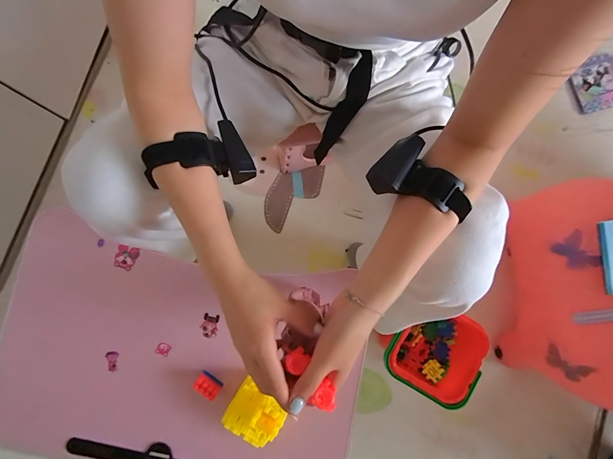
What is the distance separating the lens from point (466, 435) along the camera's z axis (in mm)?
749

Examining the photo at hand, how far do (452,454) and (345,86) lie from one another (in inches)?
34.91

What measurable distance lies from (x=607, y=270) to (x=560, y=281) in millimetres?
73

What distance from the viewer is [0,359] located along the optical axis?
1.447ft

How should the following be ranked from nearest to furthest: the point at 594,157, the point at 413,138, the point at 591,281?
the point at 413,138, the point at 591,281, the point at 594,157

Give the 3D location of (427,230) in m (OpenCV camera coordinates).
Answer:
(0.122, 0.001, 0.294)

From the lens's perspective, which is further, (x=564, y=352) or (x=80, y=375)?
(x=564, y=352)

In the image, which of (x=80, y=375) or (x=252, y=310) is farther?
(x=80, y=375)

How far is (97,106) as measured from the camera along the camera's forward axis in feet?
2.434

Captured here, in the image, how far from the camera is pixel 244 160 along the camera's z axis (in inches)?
13.07

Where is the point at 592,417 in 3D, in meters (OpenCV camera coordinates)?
(0.734, 0.483, 0.749)

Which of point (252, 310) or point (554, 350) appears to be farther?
point (554, 350)

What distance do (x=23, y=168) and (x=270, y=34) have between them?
0.648 metres

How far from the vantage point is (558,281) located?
0.573 meters

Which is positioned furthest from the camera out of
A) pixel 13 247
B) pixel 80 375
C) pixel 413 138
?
pixel 13 247

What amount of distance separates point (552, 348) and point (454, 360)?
0.186 m

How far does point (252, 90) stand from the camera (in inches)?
16.89

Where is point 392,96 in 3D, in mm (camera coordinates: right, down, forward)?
(120, -186, 408)

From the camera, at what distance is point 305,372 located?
0.281m

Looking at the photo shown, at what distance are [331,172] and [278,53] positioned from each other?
1.315ft

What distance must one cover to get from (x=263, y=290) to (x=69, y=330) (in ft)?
1.323

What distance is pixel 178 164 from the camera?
0.949 ft

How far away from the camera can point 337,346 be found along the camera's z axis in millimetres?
275
